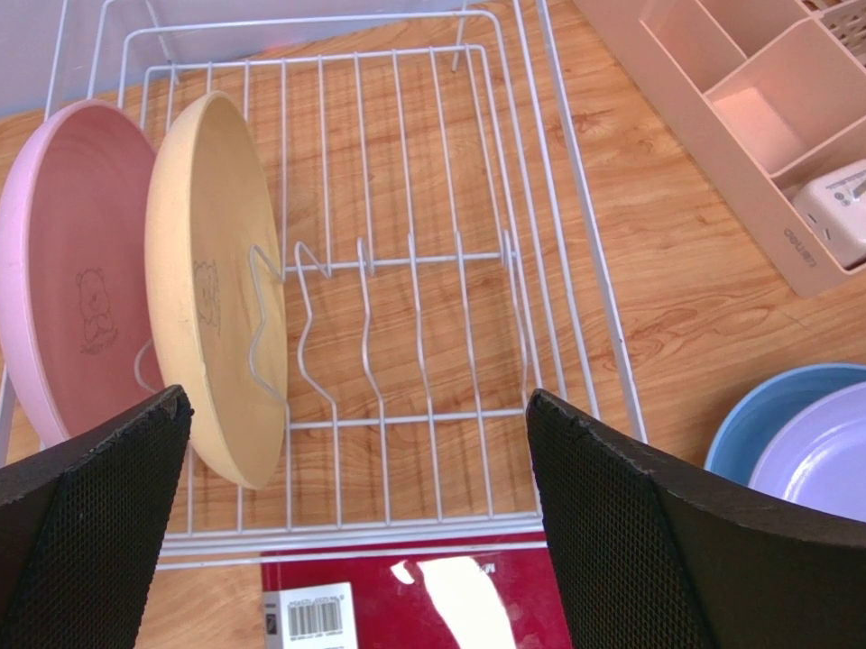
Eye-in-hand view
Forward gap along the tool axis between gripper tips and the rack at pixel column 424, row 270? Reply in plain English.
22.9 cm or so.
How far forward is the pink plate at pixel column 65, row 311, measured from the fingertips along where the gripper points? Reply in plain English.
10.1 cm or so.
Along the gripper's pointing direction, how far is the fingertip plane from the white plug at pixel column 858, row 210? Reply in plain English.
Around 22.0 cm to go.
